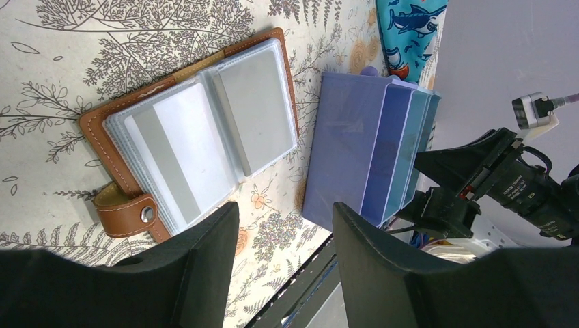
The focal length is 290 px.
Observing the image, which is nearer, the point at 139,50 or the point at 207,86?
the point at 139,50

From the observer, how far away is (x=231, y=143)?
218 mm

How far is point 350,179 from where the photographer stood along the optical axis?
0.973 ft

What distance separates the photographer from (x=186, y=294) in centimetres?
7.3

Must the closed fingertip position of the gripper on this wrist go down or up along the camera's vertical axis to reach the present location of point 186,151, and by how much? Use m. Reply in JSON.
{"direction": "up", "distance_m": 0.029}

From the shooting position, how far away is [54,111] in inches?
5.41

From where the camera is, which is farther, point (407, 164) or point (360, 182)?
point (407, 164)

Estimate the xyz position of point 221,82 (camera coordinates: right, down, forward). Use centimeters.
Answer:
(-4.6, -5.6, 19.4)

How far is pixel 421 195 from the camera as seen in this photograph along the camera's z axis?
1.747 feet

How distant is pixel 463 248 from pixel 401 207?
18.4cm

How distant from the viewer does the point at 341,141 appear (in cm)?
29.7

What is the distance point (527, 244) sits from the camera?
707mm

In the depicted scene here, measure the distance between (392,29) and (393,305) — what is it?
38.7 centimetres

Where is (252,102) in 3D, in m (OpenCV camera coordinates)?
(-0.029, -0.048, 0.218)

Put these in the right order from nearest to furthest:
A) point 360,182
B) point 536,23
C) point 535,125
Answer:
point 360,182 → point 535,125 → point 536,23

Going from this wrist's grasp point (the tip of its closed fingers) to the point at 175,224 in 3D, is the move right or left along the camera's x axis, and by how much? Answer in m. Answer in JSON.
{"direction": "left", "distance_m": 0.074}

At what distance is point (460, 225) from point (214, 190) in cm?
43.1

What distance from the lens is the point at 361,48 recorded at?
35.3 cm

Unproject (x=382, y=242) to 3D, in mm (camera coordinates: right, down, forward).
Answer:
(28, 23, 89)

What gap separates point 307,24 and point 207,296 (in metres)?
0.24

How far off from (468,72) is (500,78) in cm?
6.5

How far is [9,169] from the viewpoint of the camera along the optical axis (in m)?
0.13

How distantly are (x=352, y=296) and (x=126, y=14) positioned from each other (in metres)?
0.17

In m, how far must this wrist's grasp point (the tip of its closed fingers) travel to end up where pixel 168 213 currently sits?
0.09

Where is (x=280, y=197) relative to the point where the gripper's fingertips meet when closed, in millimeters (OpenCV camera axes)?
(-9, 13, 156)

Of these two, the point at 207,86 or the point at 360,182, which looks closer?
the point at 207,86

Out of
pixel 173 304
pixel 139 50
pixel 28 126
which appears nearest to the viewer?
pixel 173 304
